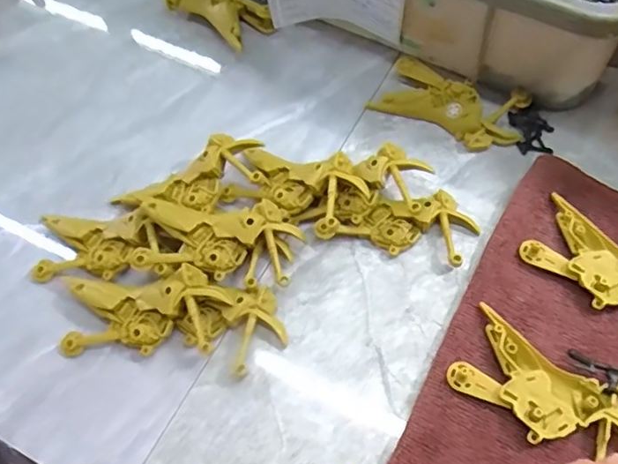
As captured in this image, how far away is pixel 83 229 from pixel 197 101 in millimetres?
126

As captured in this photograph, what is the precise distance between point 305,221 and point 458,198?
0.334 ft

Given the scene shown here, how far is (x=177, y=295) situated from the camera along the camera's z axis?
1.095ft

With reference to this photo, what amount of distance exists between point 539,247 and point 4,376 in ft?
1.06

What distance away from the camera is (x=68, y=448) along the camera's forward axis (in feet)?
1.05

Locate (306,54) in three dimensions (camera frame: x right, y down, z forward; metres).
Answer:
(-0.001, -0.136, 0.444)

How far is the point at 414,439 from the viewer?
292 mm

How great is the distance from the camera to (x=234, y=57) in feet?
1.46

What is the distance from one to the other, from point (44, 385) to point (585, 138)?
1.239 ft

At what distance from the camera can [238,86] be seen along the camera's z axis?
0.44m

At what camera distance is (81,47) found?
46.9 centimetres

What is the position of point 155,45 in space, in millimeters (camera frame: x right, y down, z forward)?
(-119, -146, 461)

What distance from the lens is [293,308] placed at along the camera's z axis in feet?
1.14

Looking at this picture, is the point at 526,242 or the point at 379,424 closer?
the point at 379,424

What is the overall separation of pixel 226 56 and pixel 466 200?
218 millimetres

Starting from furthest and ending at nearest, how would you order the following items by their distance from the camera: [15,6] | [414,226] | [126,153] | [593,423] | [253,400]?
[15,6], [126,153], [414,226], [253,400], [593,423]

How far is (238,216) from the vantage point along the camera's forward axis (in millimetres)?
349

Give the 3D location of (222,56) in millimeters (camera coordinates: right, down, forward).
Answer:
(-66, -135, 451)

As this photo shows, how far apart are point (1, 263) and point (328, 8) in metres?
0.28

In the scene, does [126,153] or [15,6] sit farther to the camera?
[15,6]

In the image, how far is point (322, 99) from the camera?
42.6cm

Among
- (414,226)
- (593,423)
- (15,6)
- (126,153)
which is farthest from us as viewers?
(15,6)

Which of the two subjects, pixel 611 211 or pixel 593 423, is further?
pixel 611 211
